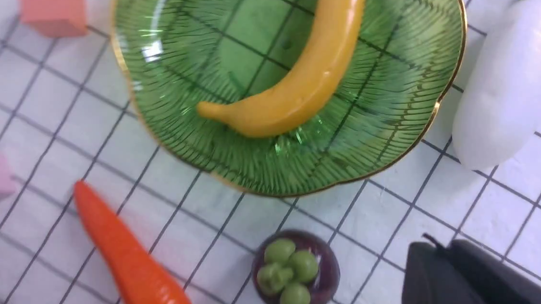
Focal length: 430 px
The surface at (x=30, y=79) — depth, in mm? 384 mm
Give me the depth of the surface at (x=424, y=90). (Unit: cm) 32.7 cm
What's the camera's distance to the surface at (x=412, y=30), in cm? 34.2 cm
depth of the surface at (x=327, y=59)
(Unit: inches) 12.1 in
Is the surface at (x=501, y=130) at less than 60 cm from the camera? Yes
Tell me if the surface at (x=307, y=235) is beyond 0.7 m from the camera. No
